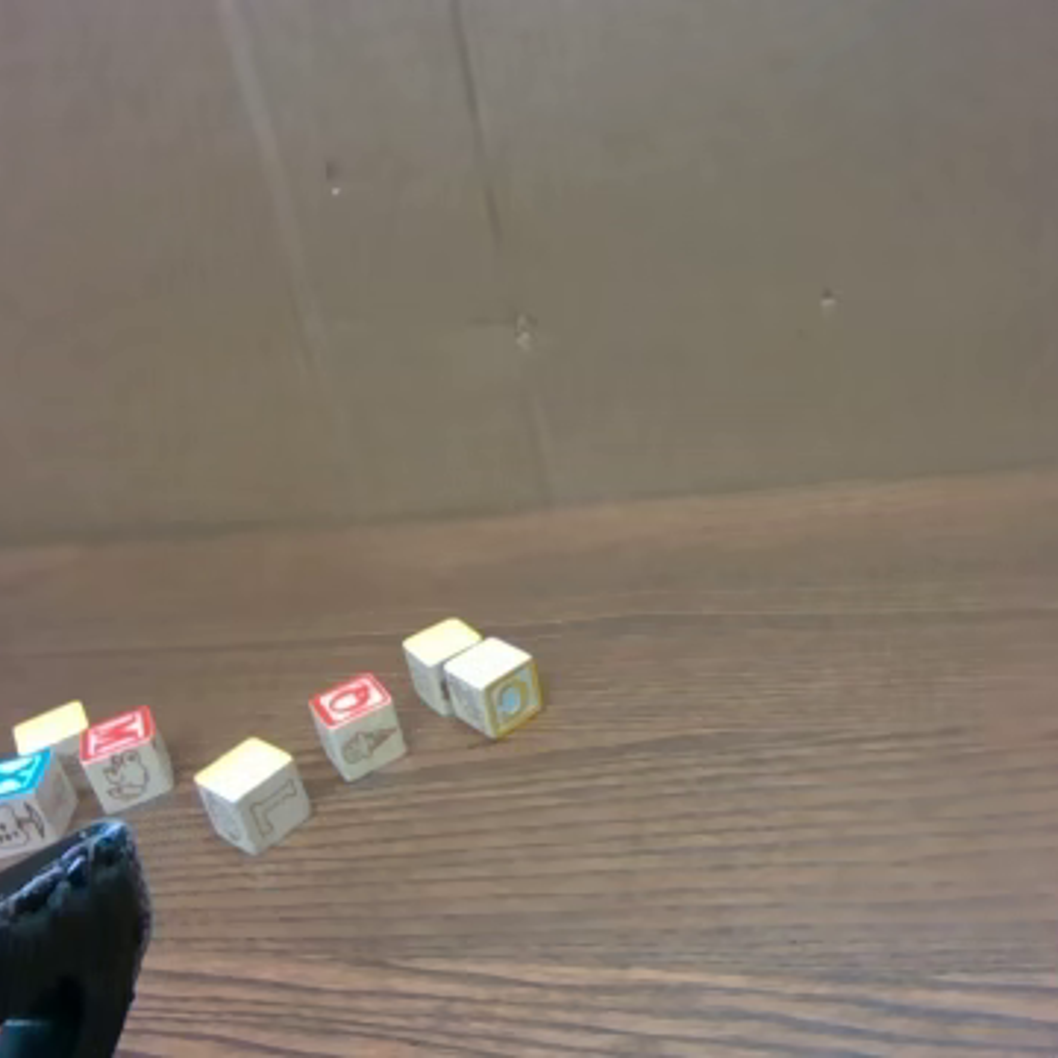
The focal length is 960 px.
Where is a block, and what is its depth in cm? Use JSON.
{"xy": [251, 792], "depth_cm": 37.6}
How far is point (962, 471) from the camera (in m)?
0.592
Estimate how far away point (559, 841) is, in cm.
36.1
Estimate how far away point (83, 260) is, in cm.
65.0
